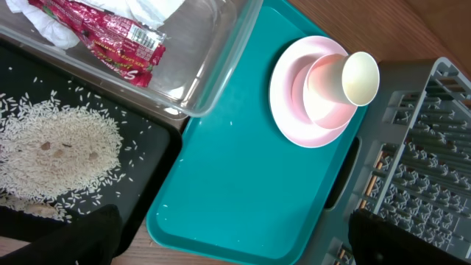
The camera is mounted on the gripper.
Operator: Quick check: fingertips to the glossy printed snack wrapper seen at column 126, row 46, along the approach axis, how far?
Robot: 216 mm
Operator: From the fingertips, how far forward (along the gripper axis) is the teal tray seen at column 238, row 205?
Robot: 235 mm
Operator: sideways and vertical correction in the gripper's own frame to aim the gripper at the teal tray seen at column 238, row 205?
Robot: 2 mm to the right, then 213 mm down
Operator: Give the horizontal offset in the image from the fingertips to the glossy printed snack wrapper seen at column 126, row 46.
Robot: 125 mm to the left
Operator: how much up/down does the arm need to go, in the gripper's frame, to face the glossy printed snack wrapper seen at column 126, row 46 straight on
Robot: 41 mm up
